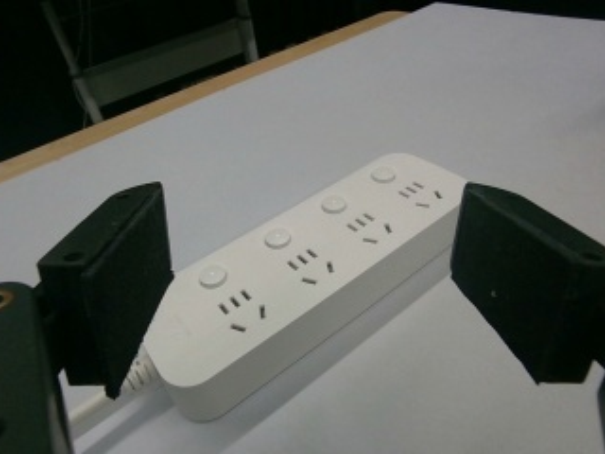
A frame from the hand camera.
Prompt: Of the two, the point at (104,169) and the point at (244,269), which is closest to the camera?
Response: point at (244,269)

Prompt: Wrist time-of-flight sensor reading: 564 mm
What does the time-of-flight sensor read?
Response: 564 mm

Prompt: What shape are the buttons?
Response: The buttons are round.

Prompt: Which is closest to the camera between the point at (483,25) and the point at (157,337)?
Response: point at (157,337)

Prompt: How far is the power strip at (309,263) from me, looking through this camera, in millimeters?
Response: 218

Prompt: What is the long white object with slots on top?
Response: It is a power strip with several outlets.

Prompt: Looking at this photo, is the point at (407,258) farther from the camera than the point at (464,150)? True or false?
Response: False.

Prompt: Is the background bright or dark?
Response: The background behind the table is dark.

